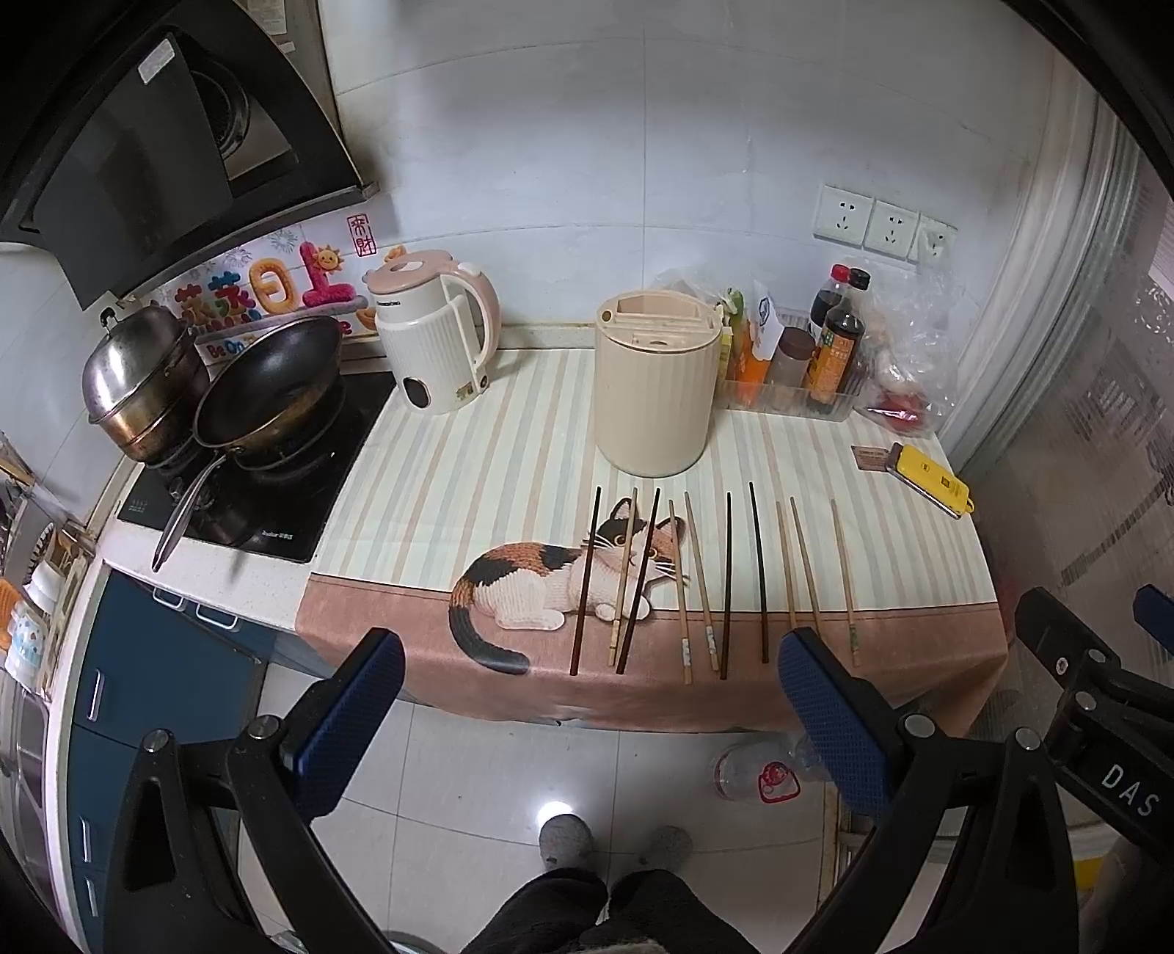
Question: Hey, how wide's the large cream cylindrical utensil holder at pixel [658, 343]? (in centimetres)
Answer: 13.3

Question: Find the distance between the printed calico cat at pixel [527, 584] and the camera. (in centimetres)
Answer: 49.2

